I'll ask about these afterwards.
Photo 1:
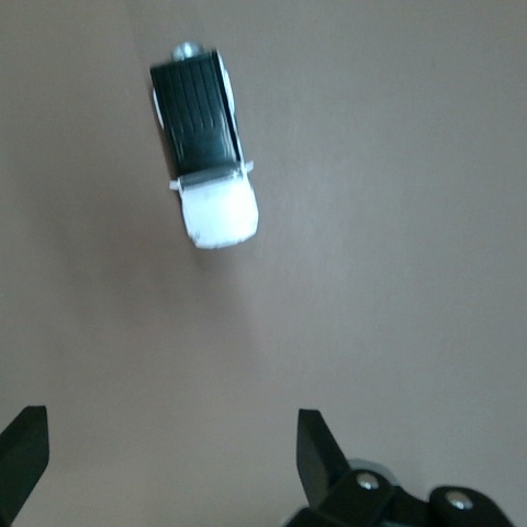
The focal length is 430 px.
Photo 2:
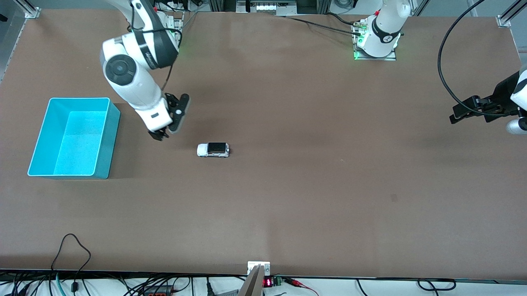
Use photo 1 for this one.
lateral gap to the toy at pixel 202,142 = 1.1 cm right
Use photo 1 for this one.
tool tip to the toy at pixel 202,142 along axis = 11.9 cm
